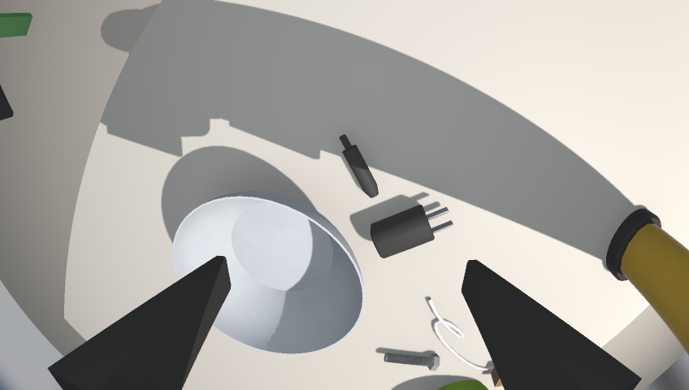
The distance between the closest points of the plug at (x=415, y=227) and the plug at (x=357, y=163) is 21 millimetres.
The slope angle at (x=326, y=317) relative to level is 64 degrees.
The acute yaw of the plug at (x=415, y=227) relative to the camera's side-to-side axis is 26 degrees.
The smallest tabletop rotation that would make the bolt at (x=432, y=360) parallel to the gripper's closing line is 11 degrees.
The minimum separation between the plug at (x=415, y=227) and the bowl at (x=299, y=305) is 19 millimetres.
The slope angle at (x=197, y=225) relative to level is 68 degrees.
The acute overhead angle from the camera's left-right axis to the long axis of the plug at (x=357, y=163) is 62 degrees.
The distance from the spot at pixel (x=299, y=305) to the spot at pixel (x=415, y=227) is 133 millimetres.
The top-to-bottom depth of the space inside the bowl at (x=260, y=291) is 56 millimetres.
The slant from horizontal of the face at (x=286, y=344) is 78 degrees.
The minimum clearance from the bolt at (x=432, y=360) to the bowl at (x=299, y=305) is 107 millimetres.
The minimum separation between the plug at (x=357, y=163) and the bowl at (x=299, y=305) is 35 millimetres.
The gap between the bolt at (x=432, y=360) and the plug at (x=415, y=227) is 144 millimetres.
